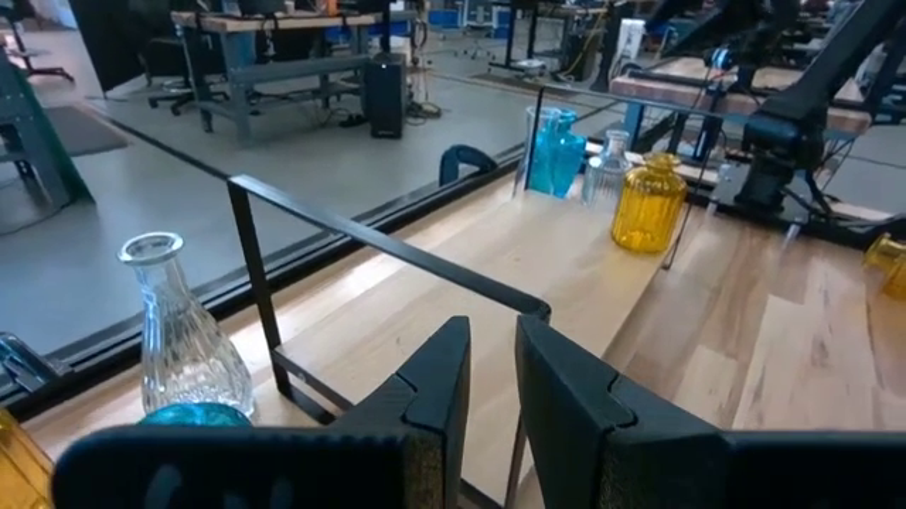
If this photo were flipped upside down, would the yellow vase at (x=26, y=467) appear above the amber-yellow vase at (x=653, y=198)? Answer in JSON.
Answer:
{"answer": "yes"}
If the yellow vase at (x=26, y=467) were moved halfway toward the amber-yellow vase at (x=653, y=198), would it then be left of the amber-yellow vase at (x=653, y=198) in the camera's view? Answer in JSON.
Answer:
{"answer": "yes"}
Rejecting the object shown higher in the frame, which of the yellow vase at (x=26, y=467) or the amber-yellow vase at (x=653, y=198) would be chosen? Answer in JSON.
Answer:
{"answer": "the yellow vase"}
On which side should I place a label so it stays clear of the yellow vase at (x=26, y=467), right or left? Answer in JSON.
Answer:
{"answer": "right"}
Would the amber-yellow vase at (x=653, y=198) need a longer hook than the yellow vase at (x=26, y=467) to pull it in to the camera? Answer in JSON.
Answer:
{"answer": "yes"}
